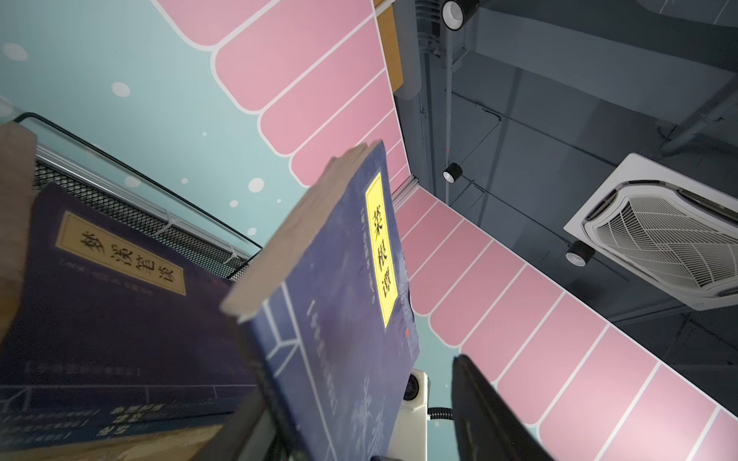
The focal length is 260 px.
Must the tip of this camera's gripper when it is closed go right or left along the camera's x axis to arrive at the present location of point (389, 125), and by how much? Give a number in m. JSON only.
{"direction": "right", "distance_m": 0.044}

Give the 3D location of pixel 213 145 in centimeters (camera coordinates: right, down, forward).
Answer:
(-26.5, -12.0, 42.6)

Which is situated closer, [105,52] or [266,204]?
[105,52]

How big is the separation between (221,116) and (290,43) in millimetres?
159

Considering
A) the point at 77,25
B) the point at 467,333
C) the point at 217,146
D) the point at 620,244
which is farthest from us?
the point at 620,244

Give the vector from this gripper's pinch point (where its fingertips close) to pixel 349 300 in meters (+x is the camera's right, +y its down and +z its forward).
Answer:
(-0.009, -0.022, 0.009)

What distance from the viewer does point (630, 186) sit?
156.8 centimetres

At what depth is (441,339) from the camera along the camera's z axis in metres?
0.692

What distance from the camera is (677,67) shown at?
50.35 inches

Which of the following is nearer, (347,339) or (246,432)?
(246,432)

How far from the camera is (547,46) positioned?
5.454ft

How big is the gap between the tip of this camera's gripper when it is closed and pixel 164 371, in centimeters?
15.6

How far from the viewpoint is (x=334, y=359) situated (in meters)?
0.094

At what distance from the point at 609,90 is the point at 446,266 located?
169.0 centimetres

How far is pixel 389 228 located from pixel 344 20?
1.561 feet

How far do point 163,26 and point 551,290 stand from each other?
0.897 meters

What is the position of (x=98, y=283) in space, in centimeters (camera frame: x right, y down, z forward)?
(-17.2, 3.5, 16.1)

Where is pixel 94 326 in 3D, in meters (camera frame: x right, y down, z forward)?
(-0.157, 0.054, 0.144)

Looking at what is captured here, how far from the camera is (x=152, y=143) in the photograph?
0.368m

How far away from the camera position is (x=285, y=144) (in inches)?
20.37

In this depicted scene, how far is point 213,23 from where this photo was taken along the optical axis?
34.5 cm

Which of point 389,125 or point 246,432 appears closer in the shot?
point 246,432

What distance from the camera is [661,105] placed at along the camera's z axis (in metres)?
1.418

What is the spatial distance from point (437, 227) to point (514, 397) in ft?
1.477

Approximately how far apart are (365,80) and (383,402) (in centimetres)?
57.5

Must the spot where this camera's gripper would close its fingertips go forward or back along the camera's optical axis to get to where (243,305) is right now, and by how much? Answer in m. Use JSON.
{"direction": "back", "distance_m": 0.040}

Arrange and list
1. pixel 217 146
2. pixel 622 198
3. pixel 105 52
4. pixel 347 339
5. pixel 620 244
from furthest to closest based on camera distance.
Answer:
1. pixel 620 244
2. pixel 622 198
3. pixel 217 146
4. pixel 105 52
5. pixel 347 339
